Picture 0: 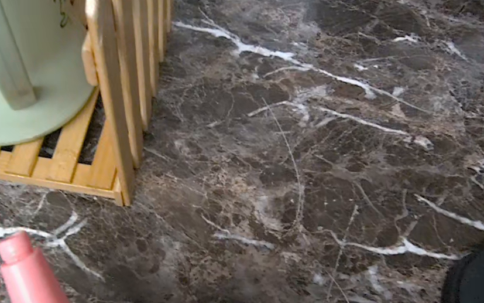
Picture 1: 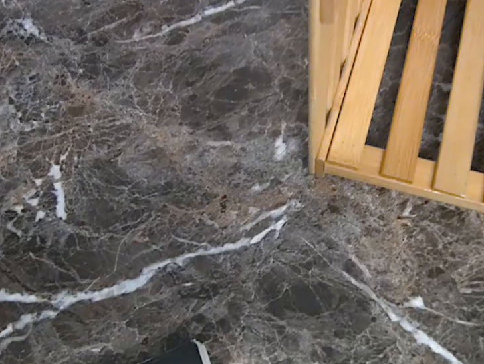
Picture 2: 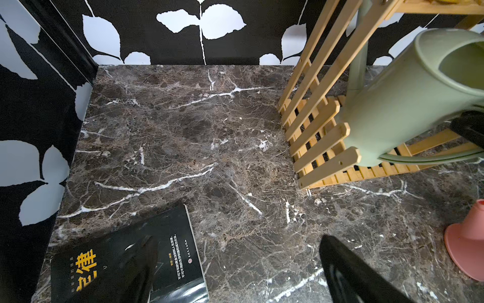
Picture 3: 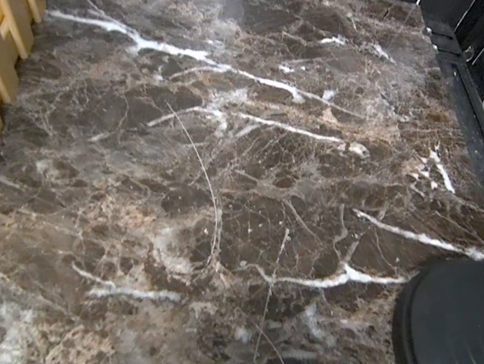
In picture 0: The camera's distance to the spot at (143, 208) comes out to 305 millimetres.
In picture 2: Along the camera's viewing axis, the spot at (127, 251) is 274 millimetres out.
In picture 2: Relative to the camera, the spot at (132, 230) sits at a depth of 286 millimetres.
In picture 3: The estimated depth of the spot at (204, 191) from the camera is 250 millimetres.
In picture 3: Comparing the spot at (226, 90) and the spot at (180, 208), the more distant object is the spot at (226, 90).
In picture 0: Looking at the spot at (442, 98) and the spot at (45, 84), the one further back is the spot at (442, 98).
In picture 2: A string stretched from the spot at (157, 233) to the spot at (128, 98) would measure 304 millimetres.
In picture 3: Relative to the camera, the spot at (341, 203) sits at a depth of 265 millimetres.
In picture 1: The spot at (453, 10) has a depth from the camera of 333 millimetres.
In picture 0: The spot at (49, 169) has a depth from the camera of 285 millimetres.
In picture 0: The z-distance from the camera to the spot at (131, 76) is 254 millimetres.
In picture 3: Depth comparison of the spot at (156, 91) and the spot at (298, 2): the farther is the spot at (298, 2).
